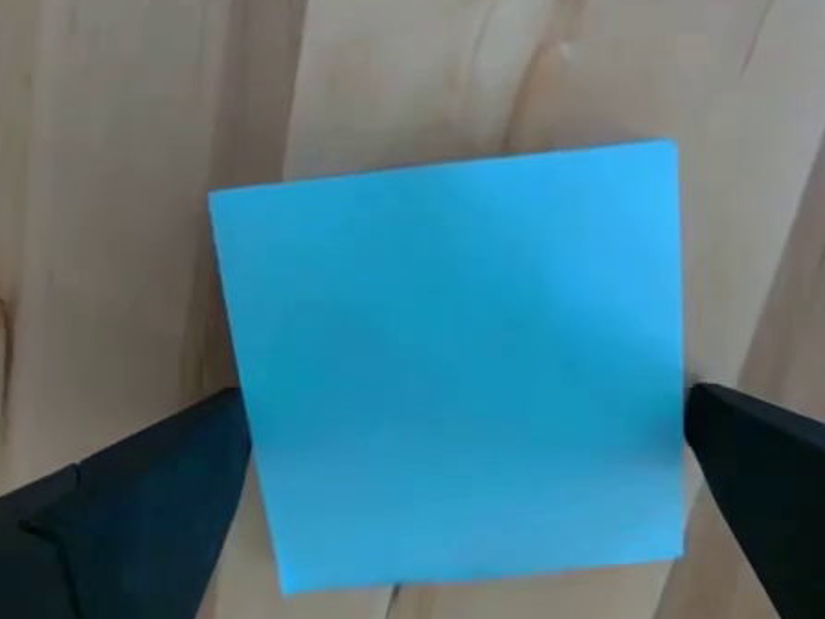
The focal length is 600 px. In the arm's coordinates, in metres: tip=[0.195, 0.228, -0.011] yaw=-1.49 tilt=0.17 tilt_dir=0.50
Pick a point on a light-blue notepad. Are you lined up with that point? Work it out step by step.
Light-blue notepad: at (456, 305)
Going straight down, the gripper lands at: (482, 411)
Gap right in the image ≈ -0.004 m
Gap up in the image ≈ 0.021 m
Image right, in the arm's axes = (cos(yaw), sin(yaw)) = (cos(-1.49), sin(-1.49)) = (0.081, -0.997)
Image up, in the arm's axes = (-sin(yaw), cos(yaw)) = (0.997, 0.081)
Move = gap right · image right + gap up · image up = -0.004 · (0.081, -0.997) + 0.021 · (0.997, 0.081) = (0.021, 0.006) m
New position = tip + move = (0.195, 0.228) + (0.021, 0.006) = (0.216, 0.234) m
Distance to move = √(0.021² + 0.006²) = 0.022 m
Lined up (within 0.02 m)? 0.022 ≥ 0.02, so no
